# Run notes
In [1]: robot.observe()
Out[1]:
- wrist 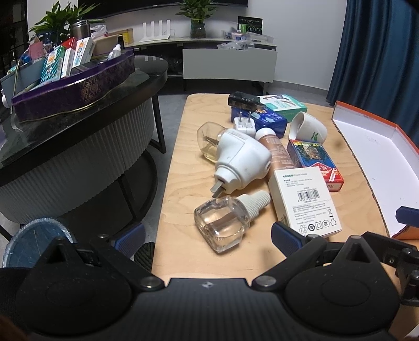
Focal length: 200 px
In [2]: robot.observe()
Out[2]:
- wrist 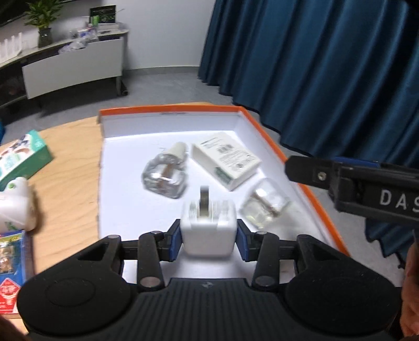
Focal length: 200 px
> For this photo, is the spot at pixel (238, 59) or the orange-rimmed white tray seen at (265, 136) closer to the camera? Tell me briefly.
The orange-rimmed white tray seen at (265, 136).
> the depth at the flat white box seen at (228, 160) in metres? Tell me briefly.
Roughly 0.245 metres from the viewpoint.
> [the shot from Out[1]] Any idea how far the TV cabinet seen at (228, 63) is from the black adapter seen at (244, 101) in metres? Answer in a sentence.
They're about 1.001 metres apart.
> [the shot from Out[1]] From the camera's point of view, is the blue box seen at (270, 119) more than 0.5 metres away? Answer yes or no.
no
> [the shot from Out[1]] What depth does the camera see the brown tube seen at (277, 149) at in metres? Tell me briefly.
Maybe 0.244 metres.
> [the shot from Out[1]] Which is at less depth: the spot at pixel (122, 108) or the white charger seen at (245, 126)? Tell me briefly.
Should be the white charger seen at (245, 126).
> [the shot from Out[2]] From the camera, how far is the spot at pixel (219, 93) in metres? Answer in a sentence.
I'd estimate 1.440 metres.
